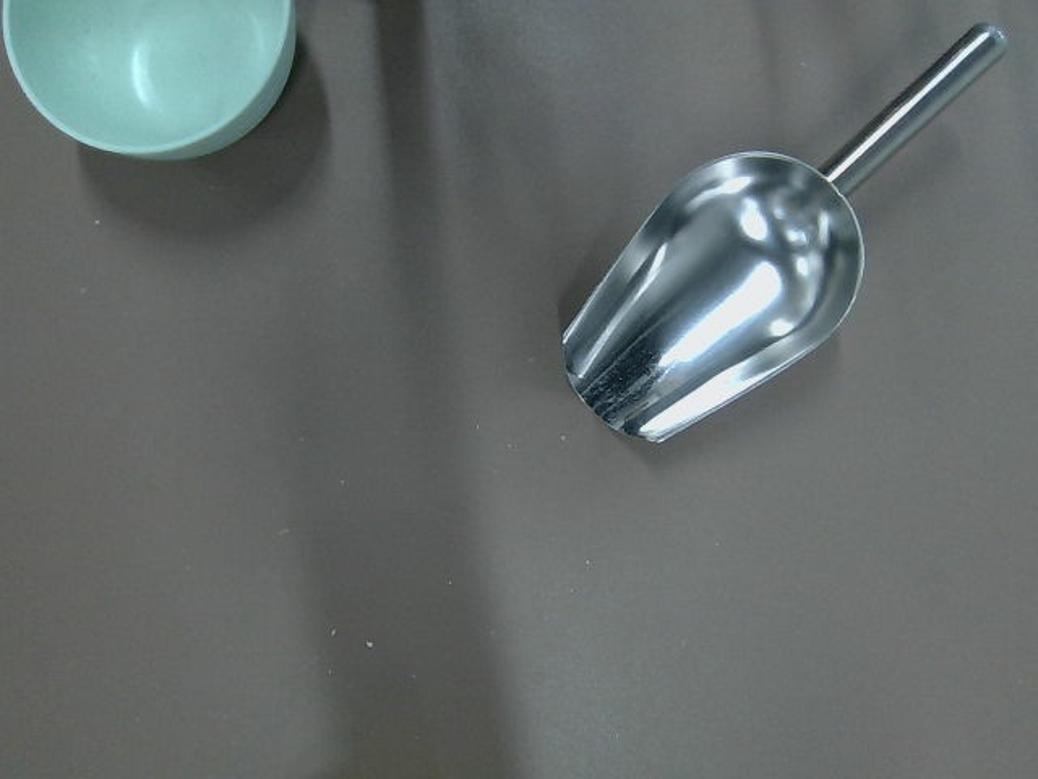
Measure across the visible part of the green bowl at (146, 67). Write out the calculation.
True size ~ 12.0 cm
Edges: (17, 80), (287, 80)
Size in pixels = 287 - 17 = 270 px
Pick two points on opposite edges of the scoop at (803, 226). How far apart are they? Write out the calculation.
True size ~ 8.2 cm
Edges: (731, 154), (859, 283)
Size in pixels = sqrt((859 - 731)**2 + (283 - 154)**2) = 182 px
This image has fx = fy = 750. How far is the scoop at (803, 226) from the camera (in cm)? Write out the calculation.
Distance from the camera = focal length * true size / size in pixels = 750 * 8.2 / 182 = 33.8 cm
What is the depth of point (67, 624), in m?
0.39
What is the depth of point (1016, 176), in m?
0.38
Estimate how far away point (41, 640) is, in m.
0.39
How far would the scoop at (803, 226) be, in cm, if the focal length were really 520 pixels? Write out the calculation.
Distance from the camera = focal length * true size / size in pixels = 520 * 8.2 / 182 = 23.4 cm
